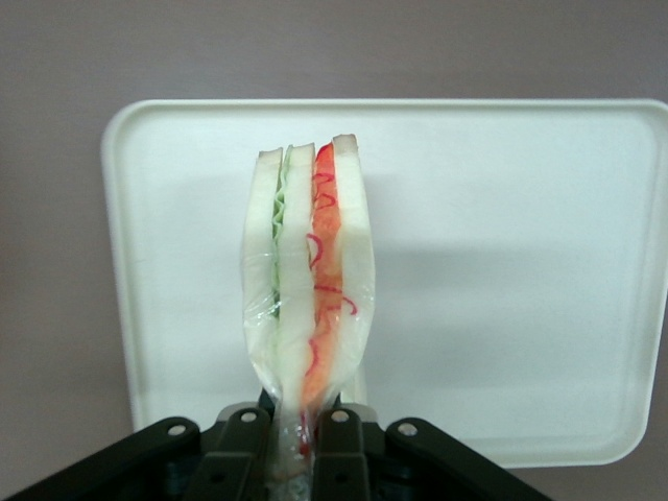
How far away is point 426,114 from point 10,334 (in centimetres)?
32.7

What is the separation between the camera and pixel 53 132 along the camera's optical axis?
0.262 metres

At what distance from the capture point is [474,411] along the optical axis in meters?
0.305

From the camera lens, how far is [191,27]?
25.3 cm

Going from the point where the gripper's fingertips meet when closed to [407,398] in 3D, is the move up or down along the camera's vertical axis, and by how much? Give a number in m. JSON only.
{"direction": "down", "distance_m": 0.054}

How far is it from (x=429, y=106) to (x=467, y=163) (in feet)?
0.147

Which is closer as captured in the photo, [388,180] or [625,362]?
[388,180]

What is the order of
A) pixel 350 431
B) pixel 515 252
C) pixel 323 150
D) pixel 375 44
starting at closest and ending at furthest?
pixel 350 431, pixel 323 150, pixel 375 44, pixel 515 252

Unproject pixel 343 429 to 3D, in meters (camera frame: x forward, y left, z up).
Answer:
(0.111, -0.002, -0.048)

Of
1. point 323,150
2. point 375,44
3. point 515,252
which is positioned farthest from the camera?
point 515,252

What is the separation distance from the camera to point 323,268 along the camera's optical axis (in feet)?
0.432

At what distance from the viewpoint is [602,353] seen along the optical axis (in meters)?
0.300

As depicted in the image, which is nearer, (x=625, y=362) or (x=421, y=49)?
(x=421, y=49)

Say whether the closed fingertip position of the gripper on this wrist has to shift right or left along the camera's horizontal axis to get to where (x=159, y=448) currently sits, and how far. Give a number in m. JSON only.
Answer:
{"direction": "left", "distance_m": 0.033}

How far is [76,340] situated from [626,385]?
40.9cm

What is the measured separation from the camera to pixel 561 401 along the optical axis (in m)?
0.306

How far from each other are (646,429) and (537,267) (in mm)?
164

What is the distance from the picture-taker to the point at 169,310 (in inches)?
11.18

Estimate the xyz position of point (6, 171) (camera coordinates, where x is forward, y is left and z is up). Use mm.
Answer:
(266, 218, 56)

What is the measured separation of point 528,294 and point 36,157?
1.146ft

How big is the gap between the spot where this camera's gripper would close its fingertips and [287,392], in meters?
0.044

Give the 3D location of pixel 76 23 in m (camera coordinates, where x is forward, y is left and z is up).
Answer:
(0.251, 0.162, 0.145)

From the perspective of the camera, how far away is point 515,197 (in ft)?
0.906

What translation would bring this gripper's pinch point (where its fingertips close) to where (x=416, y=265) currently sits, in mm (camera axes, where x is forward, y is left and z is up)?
(119, -68, 46)

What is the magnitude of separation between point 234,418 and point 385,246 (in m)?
0.182

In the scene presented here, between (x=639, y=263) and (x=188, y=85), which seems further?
(x=639, y=263)

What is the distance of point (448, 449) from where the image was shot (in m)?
0.102
